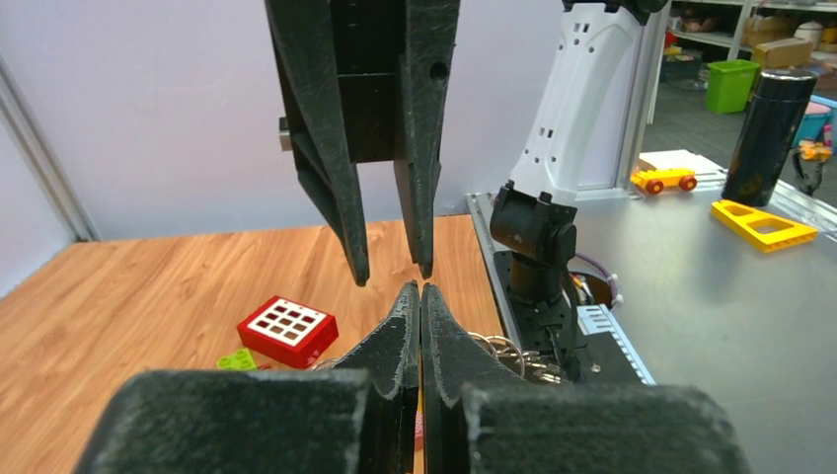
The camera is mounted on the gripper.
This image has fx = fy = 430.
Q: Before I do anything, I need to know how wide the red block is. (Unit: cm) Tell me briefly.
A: Around 6.8 centimeters across.
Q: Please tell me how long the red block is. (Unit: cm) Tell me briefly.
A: 10.0 centimeters or so.
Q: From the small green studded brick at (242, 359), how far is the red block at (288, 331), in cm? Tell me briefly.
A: roughly 6.2 centimeters
